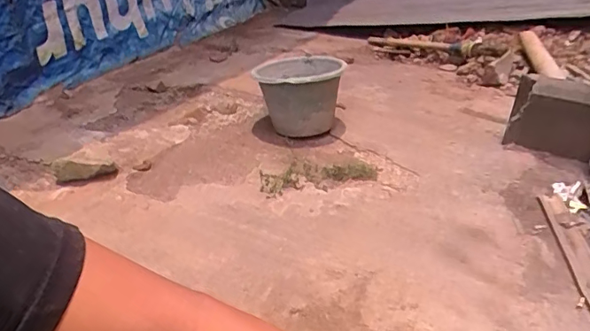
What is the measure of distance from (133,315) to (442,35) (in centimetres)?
183.4

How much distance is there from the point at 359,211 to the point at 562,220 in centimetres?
45.0

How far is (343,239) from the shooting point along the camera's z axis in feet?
3.476

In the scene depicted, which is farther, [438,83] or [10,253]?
[438,83]

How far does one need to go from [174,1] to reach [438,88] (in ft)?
3.765

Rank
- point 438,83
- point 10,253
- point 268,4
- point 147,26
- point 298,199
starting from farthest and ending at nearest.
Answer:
point 268,4 → point 147,26 → point 438,83 → point 298,199 → point 10,253

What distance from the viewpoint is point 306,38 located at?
7.127 feet

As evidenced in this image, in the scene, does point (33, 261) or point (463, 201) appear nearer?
point (33, 261)

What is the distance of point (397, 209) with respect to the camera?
1124 mm

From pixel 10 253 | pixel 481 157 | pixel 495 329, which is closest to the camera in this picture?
pixel 10 253

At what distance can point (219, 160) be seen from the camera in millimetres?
1350

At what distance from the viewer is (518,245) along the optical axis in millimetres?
1040

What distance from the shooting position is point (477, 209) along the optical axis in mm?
1157

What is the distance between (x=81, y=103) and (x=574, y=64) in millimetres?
1652

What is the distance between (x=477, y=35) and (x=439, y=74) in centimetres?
23.3

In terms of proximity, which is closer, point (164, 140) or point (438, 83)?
point (164, 140)

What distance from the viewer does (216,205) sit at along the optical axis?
1146mm

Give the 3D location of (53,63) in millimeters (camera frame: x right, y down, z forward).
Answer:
(-800, -339, 1639)

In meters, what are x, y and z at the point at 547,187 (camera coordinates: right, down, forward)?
(0.608, 0.052, 1.192)

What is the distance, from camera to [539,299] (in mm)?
913

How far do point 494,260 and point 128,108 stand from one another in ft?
3.749

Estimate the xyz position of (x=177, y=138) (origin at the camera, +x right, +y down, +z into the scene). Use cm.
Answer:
(-33.3, -7.7, 140.4)

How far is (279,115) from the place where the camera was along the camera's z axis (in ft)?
4.466
